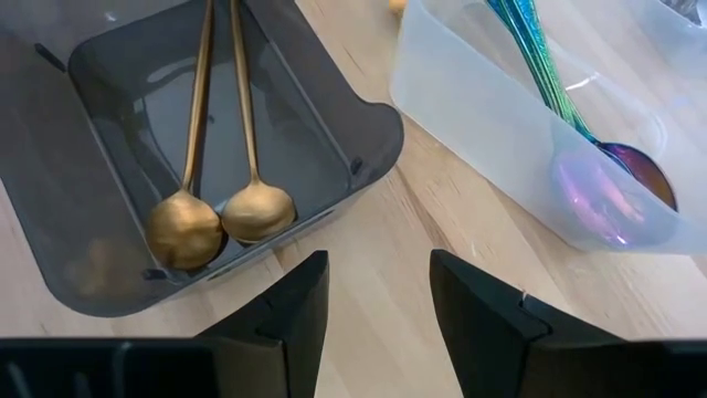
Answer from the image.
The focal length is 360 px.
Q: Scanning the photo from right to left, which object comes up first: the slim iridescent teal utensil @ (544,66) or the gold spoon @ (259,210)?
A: The slim iridescent teal utensil.
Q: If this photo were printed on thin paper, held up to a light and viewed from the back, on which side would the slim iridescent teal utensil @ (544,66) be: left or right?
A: Left.
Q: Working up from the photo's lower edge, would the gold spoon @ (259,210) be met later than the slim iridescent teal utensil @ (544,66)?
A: No.
